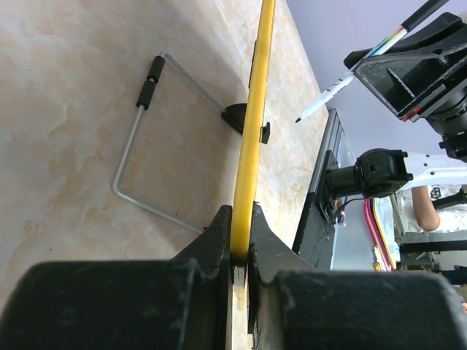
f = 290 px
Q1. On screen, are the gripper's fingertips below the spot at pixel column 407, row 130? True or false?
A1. true

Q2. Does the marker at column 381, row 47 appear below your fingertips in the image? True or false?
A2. false

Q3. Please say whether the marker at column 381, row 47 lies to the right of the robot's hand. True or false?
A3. true

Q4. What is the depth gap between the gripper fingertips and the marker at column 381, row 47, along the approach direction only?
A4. 181 millimeters

